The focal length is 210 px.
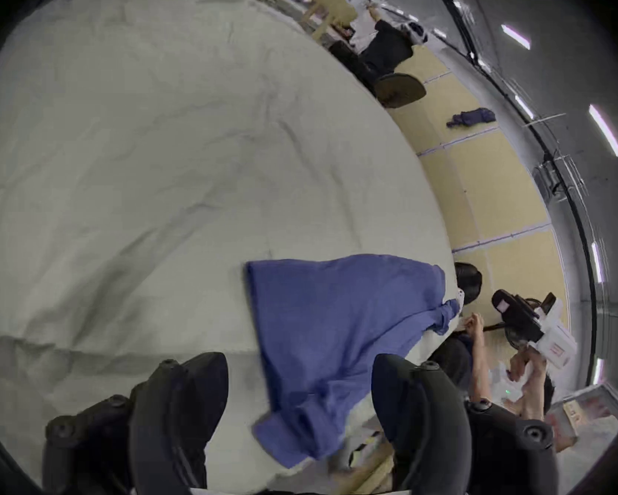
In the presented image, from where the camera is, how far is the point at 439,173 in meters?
1.613

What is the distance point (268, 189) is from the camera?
7.46 inches

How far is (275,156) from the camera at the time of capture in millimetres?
209

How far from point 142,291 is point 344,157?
331 mm

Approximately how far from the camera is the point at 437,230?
872 millimetres

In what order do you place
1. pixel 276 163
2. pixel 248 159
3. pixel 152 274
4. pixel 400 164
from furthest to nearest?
1. pixel 400 164
2. pixel 276 163
3. pixel 248 159
4. pixel 152 274

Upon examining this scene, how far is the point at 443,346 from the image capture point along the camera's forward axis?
1.716ft

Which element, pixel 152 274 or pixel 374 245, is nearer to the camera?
pixel 152 274

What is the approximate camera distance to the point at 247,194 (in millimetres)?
171

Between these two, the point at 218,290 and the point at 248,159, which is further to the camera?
the point at 248,159

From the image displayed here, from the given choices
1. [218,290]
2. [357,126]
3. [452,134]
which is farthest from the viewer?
[452,134]

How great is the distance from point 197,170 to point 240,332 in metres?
0.125

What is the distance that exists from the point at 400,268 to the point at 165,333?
0.333m

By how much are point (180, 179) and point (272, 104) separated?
179 millimetres

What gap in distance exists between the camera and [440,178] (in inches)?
63.10

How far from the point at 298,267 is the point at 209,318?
9.0 cm

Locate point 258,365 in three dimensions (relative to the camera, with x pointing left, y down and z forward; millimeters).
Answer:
(37, 86, 136)

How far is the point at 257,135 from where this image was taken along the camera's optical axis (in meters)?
0.199

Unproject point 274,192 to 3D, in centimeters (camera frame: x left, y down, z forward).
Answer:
(3.2, -5.3, 19.5)

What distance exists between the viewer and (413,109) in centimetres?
185.2

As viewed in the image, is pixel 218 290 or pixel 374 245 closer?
pixel 218 290

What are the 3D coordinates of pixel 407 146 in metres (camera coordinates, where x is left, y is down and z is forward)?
(-0.598, -0.620, 1.102)

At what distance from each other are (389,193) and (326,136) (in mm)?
217
